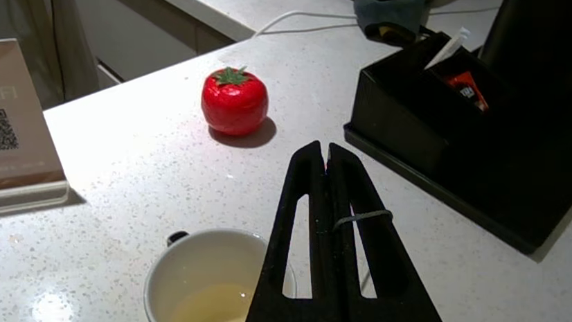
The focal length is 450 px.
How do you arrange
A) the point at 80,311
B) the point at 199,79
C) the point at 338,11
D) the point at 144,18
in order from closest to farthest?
the point at 80,311, the point at 199,79, the point at 338,11, the point at 144,18

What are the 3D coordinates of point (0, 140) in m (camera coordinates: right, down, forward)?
(-0.256, -0.018, 0.402)

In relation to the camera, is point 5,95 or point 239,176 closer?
point 5,95

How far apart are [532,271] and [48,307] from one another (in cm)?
42.1

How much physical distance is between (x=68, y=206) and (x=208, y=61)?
308 mm

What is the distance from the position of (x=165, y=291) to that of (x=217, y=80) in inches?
10.85

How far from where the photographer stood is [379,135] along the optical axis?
1.629ft

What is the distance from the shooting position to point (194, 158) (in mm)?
497

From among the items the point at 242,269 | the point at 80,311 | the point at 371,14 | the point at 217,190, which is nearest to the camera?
the point at 242,269

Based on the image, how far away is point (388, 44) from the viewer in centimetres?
72.4

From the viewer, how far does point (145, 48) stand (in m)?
1.125

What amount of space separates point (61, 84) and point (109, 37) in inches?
24.73

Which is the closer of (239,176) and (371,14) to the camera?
(239,176)

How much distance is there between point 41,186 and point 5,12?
4.623 feet

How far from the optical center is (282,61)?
0.666m

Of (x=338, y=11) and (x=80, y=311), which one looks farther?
(x=338, y=11)

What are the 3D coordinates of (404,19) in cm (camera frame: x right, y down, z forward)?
(18.6, -22.2, 72.0)

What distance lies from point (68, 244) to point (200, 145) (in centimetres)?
17.7

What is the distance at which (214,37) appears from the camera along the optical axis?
870mm

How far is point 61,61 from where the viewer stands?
166.9 centimetres

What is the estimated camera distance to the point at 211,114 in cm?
49.9

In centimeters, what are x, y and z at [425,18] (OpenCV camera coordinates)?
(24.9, -25.4, 81.4)

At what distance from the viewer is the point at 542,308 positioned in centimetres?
37.9
